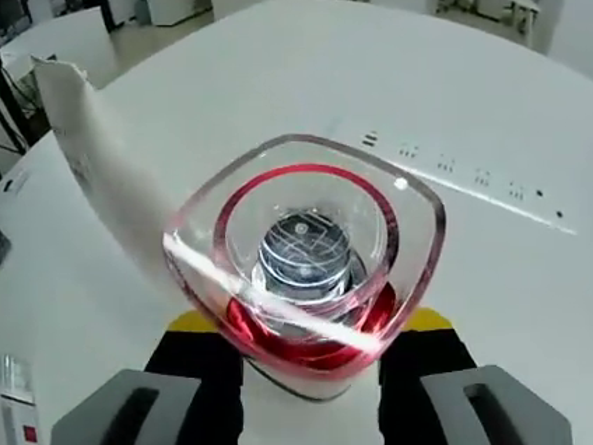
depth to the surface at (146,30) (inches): 110.3
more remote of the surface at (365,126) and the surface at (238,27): surface at (238,27)
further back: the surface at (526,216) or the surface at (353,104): surface at (353,104)
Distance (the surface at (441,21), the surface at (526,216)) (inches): 23.9
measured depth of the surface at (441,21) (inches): 21.6
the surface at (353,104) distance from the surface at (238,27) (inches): 15.4
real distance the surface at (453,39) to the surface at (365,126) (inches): 16.1
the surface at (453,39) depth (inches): 18.6
